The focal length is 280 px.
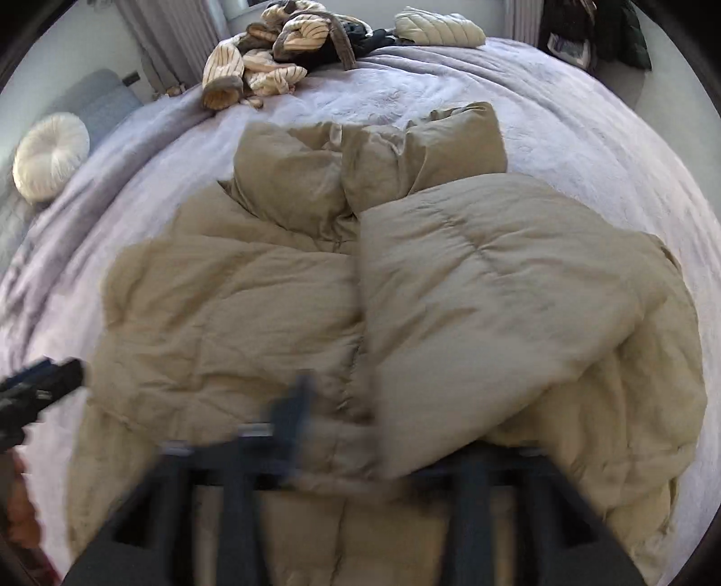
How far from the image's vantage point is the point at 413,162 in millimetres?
163

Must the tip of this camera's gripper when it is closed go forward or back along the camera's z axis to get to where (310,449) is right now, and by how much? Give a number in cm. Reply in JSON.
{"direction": "back", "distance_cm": 2.6}

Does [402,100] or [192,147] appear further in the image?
[192,147]

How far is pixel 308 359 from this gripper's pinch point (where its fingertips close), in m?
0.026

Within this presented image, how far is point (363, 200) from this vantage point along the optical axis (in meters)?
0.177

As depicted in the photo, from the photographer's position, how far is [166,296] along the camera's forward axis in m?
0.163

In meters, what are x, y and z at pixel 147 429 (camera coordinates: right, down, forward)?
(-0.132, 0.078, 0.127)

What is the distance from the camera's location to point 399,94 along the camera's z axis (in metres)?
0.337

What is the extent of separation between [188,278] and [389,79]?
1.583 feet

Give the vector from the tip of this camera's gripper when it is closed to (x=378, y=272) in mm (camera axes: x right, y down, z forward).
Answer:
(11, -53, 5)

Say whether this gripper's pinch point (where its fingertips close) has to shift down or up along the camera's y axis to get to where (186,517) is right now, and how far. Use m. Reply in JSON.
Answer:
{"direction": "down", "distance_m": 0.019}

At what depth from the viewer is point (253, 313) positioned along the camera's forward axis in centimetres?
14.8

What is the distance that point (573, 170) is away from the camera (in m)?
0.214

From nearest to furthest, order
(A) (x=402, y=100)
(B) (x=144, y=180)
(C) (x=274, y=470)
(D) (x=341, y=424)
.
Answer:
(C) (x=274, y=470), (D) (x=341, y=424), (A) (x=402, y=100), (B) (x=144, y=180)

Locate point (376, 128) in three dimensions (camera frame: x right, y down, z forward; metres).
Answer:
(0.017, -0.137, 0.182)

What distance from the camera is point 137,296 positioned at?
17.7 cm

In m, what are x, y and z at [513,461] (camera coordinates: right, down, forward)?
(0.045, 0.044, 0.061)

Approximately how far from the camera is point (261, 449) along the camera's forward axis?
7.0cm

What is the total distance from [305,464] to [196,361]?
8.5 cm

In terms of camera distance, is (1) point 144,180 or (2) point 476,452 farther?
(1) point 144,180

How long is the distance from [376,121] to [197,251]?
270mm

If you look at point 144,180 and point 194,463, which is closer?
point 194,463

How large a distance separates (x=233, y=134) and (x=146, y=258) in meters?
0.328

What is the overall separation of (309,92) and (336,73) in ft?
0.357

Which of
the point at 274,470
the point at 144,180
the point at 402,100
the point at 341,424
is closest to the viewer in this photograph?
the point at 274,470

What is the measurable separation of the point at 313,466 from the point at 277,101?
56.6 centimetres

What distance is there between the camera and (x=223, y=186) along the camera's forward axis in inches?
8.15
